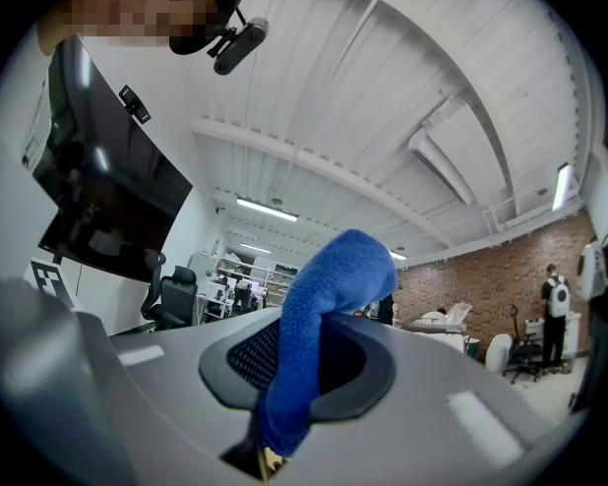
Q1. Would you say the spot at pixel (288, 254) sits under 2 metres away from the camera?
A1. Nope.

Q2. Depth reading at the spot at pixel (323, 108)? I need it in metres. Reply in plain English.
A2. Close to 1.19 metres.

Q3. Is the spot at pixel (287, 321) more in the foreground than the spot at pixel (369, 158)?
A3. Yep.

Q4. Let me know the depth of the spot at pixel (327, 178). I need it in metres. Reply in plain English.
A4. About 2.15 metres from the camera.

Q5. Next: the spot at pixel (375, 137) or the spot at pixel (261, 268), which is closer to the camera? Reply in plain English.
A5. The spot at pixel (375, 137) sits closer.

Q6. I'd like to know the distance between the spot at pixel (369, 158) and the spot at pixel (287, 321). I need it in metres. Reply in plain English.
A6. Looks like 2.11 metres.

